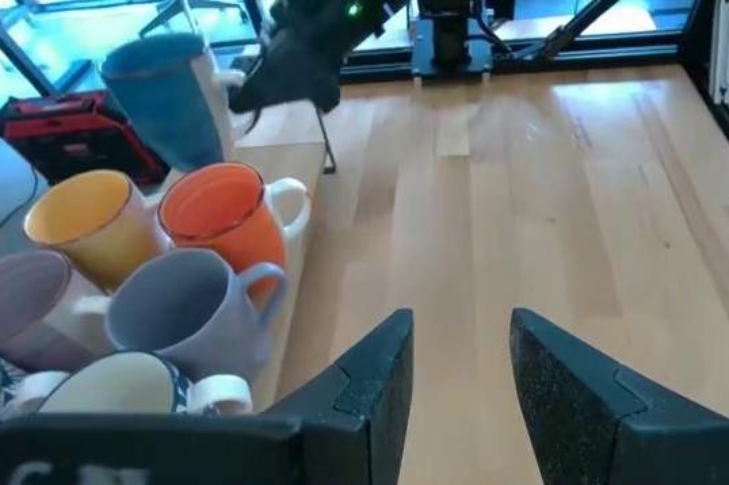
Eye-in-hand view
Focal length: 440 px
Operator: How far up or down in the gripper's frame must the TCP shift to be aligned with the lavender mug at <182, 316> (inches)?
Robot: 4.4 in down.
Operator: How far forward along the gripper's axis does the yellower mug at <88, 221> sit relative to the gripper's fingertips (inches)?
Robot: Roughly 10.6 in.
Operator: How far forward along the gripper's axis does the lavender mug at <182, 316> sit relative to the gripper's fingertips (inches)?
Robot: Roughly 8.2 in.
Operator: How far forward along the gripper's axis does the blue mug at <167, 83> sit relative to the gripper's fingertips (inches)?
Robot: Roughly 10.5 in.
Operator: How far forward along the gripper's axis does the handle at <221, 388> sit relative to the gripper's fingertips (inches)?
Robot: Roughly 4.8 in.
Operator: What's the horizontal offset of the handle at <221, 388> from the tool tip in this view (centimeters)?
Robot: 13.1 cm left.
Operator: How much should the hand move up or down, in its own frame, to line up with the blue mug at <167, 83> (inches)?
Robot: 2.4 in up.
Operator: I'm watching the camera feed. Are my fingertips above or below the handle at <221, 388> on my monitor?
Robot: Above.
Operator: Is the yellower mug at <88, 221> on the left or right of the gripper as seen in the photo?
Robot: Left.
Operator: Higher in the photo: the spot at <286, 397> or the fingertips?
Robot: The fingertips.
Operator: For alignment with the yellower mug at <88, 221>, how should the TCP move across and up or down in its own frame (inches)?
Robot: 11.9 in left; 2.1 in down.
